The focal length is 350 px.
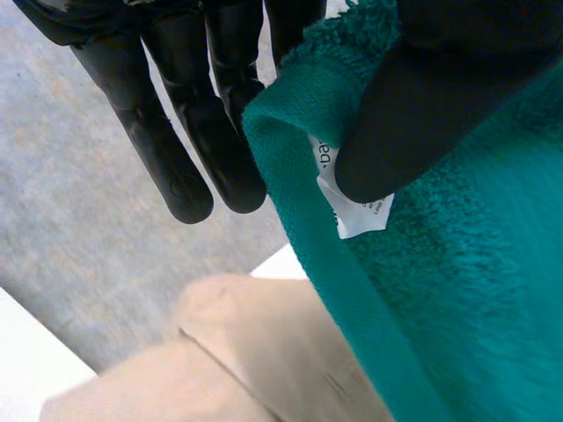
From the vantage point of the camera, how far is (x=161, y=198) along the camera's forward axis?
1.976 feet

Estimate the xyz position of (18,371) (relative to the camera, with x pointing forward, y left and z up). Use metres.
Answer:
(0.458, 0.353, -0.211)

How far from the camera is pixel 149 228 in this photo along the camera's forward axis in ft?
1.98

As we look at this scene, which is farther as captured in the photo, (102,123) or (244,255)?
(244,255)

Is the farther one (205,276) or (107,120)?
(205,276)

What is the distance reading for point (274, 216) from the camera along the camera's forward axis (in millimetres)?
669

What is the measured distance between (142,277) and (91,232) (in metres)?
0.12

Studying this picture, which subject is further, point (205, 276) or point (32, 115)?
point (205, 276)

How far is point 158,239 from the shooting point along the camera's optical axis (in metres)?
0.61

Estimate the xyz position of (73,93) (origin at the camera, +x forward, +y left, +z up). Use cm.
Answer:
(53.9, 32.9, 19.0)

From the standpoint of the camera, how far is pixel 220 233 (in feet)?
2.11

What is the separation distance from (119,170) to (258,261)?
0.972 feet

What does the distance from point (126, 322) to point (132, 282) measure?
75mm

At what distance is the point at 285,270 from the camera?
0.59 metres

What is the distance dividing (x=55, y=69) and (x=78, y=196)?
0.20 meters

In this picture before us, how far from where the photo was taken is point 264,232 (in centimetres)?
66.7

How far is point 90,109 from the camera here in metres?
0.55
